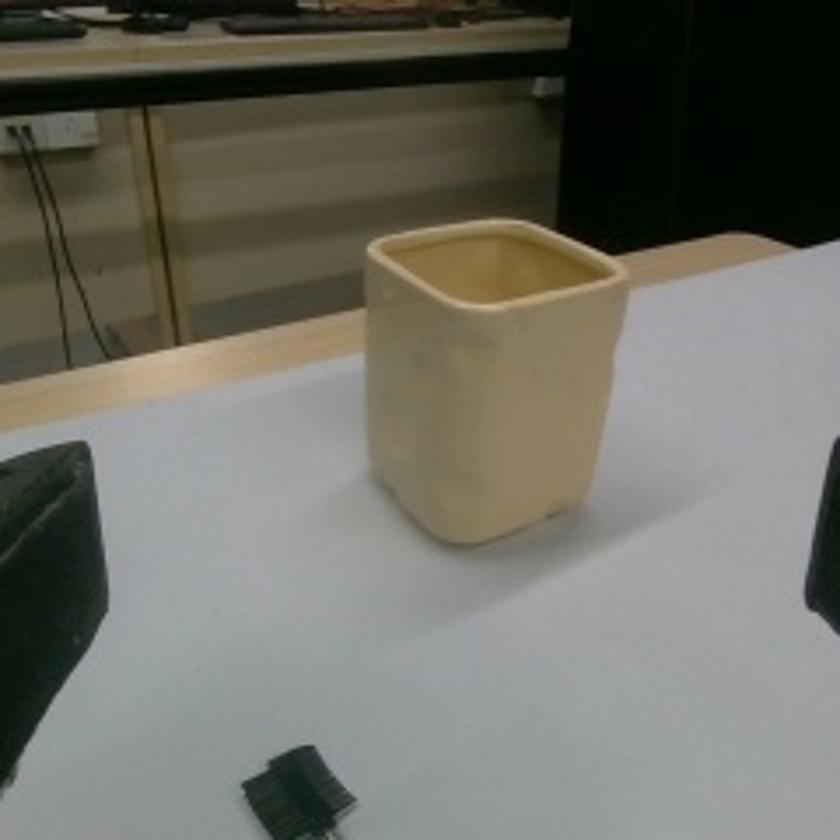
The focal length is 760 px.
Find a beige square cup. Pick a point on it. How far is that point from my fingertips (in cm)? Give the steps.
Where the fingertips would meet: at (444, 470), depth ≈ 11.4 cm
Beige square cup: at (477, 442), depth ≈ 27.8 cm
Ahead = object depth - fingertip depth = 27.8 - 11.4 = 16.4 cm
Right of the fingertips ≈ 2.6 cm
Down from the fingertips ≈ 0.1 cm
Distance = √(ahead² + right² + down²) = √(16.4² + 2.6² + 0.1²) = 16.6 cm
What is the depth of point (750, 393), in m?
0.424
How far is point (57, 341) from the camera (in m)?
1.442
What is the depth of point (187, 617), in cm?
27.9
